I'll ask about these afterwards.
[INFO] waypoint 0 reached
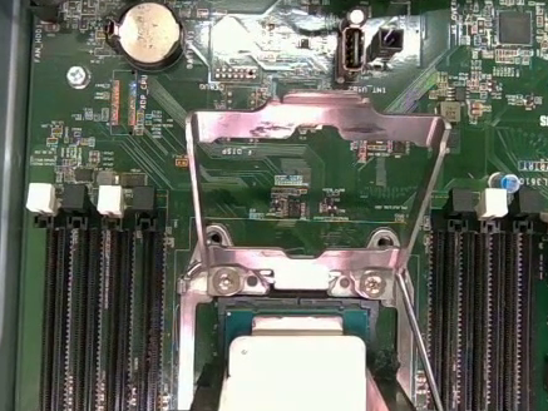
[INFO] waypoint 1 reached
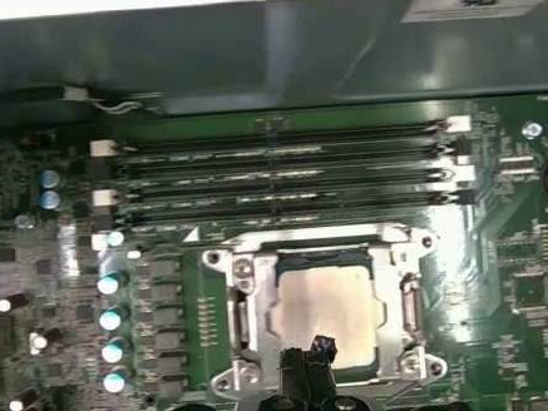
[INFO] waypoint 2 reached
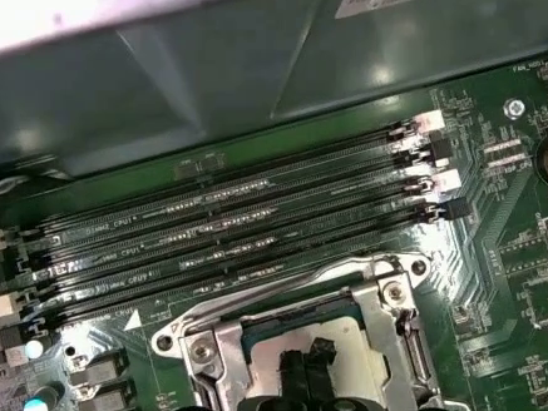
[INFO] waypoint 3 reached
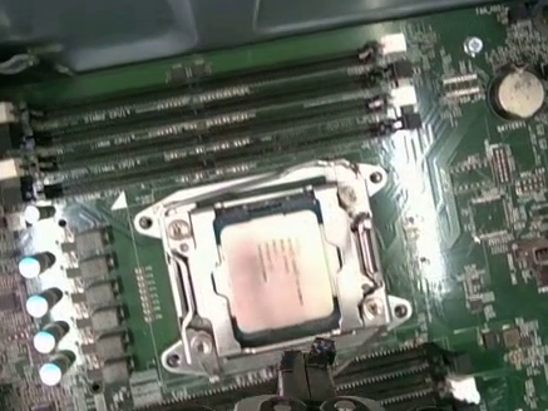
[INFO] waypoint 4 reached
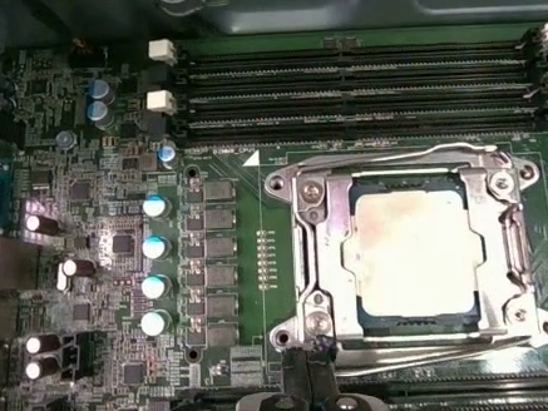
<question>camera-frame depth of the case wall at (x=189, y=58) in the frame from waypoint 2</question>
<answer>around 79 millimetres</answer>
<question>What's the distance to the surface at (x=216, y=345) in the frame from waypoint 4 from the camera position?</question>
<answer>around 175 millimetres</answer>
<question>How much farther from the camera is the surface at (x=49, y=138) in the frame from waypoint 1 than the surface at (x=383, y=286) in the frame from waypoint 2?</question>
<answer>42 millimetres</answer>
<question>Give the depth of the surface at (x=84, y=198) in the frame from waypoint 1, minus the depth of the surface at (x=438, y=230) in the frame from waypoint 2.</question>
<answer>36 millimetres</answer>
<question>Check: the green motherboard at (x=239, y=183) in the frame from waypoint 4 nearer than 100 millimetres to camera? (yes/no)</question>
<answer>no</answer>
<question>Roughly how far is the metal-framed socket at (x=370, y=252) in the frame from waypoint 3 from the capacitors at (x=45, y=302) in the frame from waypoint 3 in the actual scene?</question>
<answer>around 128 millimetres</answer>
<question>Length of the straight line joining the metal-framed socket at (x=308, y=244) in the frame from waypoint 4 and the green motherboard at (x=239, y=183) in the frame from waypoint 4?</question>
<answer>around 36 millimetres</answer>
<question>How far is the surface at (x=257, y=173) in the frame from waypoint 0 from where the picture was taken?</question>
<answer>around 164 millimetres</answer>
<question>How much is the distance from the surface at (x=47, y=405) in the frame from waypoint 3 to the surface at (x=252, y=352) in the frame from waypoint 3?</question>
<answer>around 84 millimetres</answer>
